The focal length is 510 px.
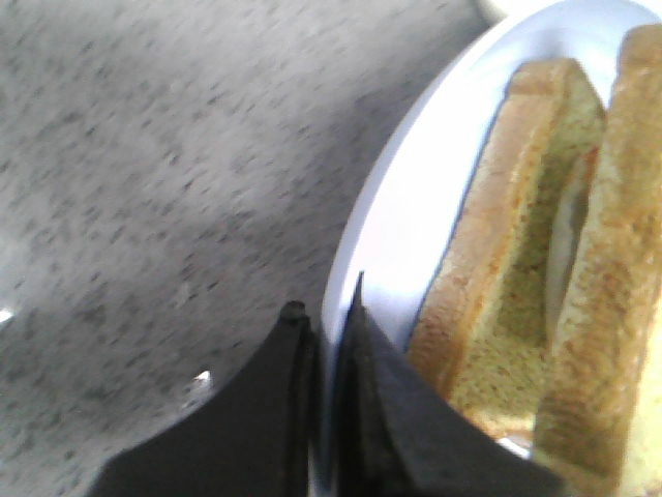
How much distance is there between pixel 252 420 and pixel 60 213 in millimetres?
103

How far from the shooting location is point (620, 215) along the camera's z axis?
0.119 m

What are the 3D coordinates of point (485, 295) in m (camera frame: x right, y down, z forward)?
(0.042, 0.019, 0.139)

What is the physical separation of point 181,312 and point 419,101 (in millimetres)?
95

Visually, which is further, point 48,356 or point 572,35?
point 572,35

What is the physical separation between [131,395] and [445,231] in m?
0.105

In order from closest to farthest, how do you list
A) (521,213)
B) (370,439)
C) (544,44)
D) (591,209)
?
(370,439) < (591,209) < (521,213) < (544,44)

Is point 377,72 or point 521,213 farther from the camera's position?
point 377,72

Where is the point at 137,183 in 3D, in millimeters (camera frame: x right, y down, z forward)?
(-58, -12, 152)

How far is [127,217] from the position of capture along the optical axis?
15.1 cm

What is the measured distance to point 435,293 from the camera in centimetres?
14.7

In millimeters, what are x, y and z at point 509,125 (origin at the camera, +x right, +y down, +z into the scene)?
(55, -31, 157)

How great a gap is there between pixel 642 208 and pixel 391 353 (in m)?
0.067

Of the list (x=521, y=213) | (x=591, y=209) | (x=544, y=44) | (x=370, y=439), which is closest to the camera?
(x=370, y=439)

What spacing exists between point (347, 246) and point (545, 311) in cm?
6.9

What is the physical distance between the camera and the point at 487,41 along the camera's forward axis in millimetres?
130

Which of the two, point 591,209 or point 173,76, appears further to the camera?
point 173,76

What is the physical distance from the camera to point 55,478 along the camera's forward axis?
0.471 ft

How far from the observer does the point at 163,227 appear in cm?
15.5

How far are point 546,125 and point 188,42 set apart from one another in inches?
4.36

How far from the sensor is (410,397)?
3.16 inches

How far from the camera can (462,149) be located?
0.516ft

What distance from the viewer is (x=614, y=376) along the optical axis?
0.341 ft
